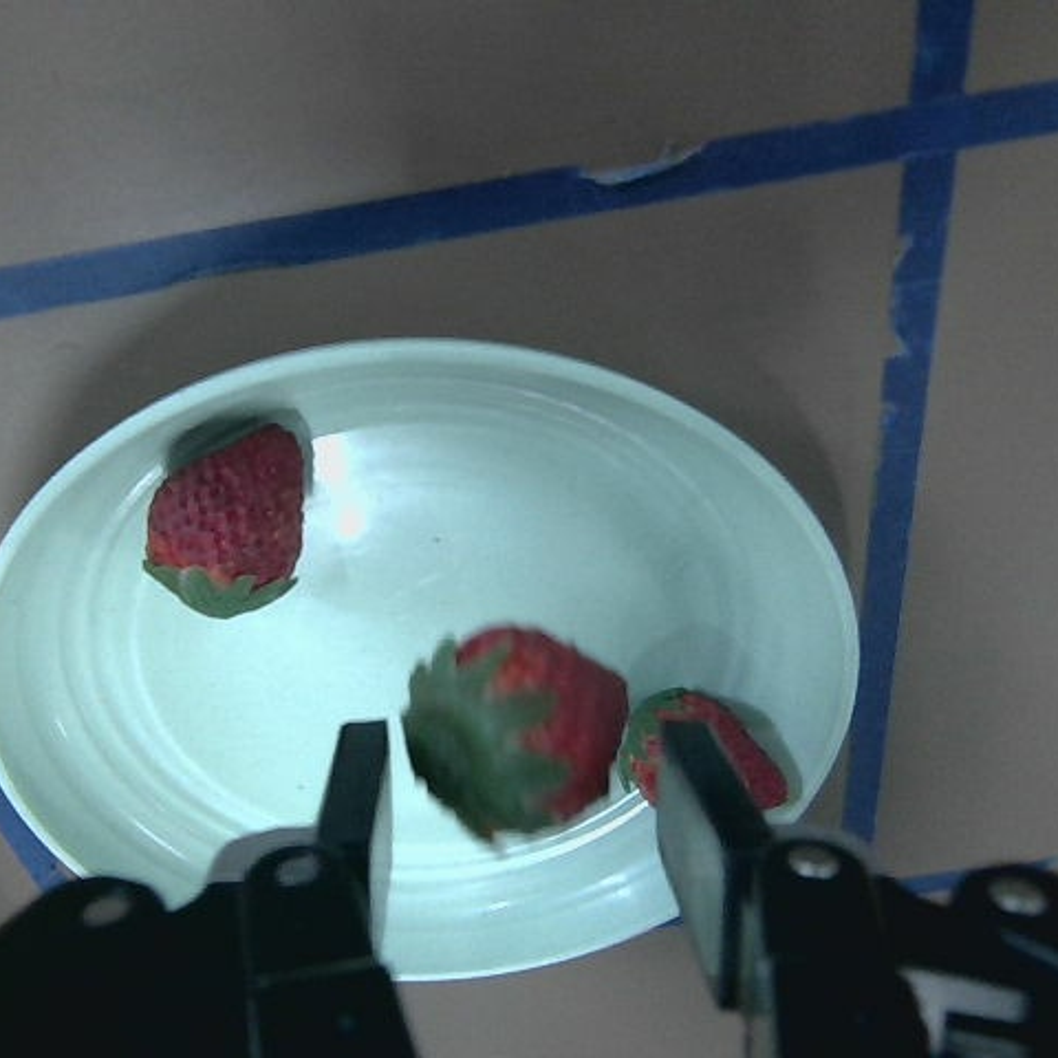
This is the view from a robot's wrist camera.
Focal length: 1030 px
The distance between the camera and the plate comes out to 217 mm.
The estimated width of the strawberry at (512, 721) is 31 mm.
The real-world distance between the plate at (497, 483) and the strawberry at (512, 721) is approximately 81 mm.
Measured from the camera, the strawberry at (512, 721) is 144 mm away.
